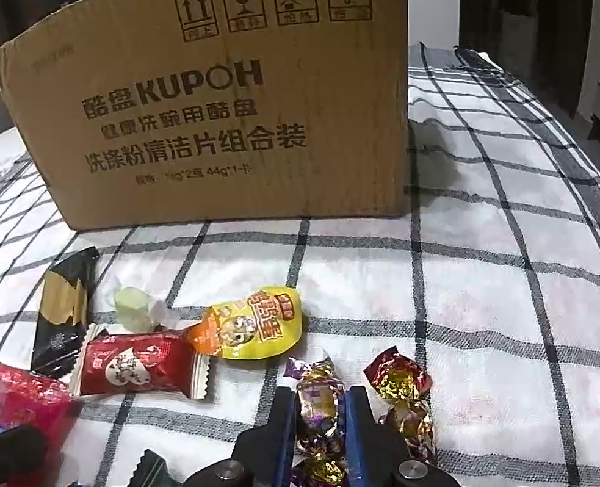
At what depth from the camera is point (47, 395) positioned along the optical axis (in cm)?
13.0

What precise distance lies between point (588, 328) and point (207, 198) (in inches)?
8.31

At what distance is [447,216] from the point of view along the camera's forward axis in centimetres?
20.3

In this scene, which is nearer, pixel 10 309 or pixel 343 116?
pixel 343 116

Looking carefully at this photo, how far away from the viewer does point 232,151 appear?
0.617 ft

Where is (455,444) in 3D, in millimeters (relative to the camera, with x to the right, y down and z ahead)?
(54, 69, 110)

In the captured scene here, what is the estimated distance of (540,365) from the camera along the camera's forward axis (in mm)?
126

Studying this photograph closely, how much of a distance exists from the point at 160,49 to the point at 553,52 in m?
3.29

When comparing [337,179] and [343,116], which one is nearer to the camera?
[343,116]

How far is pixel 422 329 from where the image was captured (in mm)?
149

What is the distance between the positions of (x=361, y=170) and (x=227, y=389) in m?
0.12

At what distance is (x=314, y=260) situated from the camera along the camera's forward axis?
0.19 m

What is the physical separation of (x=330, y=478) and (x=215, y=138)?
0.525 ft

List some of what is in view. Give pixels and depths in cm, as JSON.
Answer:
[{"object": "desk", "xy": [528, 316], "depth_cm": 14.5}]

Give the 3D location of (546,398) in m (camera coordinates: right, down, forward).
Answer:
(0.096, 0.057, 0.114)

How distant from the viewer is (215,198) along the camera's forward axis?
0.695 ft

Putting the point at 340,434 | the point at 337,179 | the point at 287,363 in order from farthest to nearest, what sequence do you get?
the point at 337,179
the point at 287,363
the point at 340,434

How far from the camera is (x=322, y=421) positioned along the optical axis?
0.350 ft
